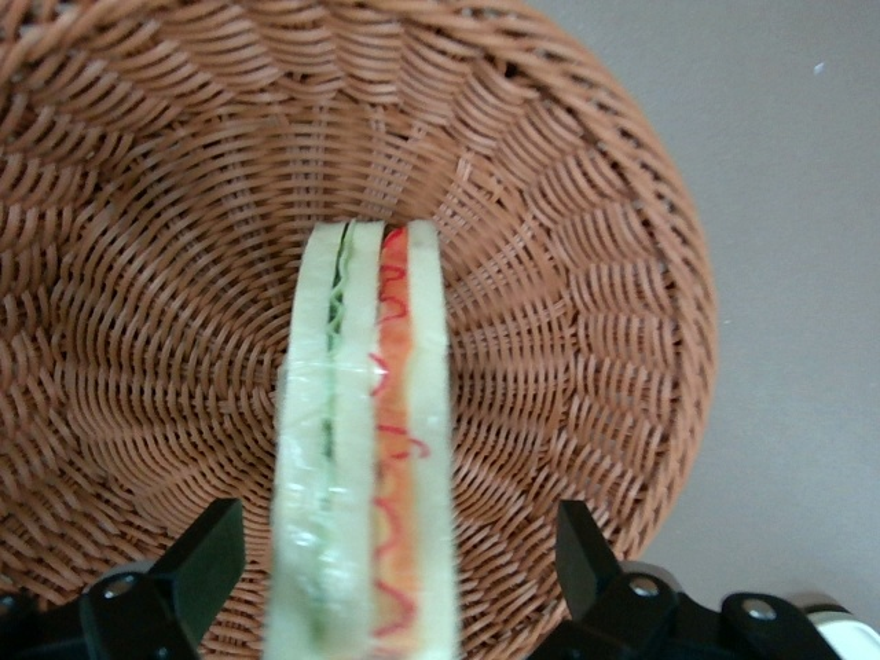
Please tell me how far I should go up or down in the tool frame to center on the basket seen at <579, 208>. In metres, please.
up 0.093

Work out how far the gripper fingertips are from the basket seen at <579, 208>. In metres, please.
0.121

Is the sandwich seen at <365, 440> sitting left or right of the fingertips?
left

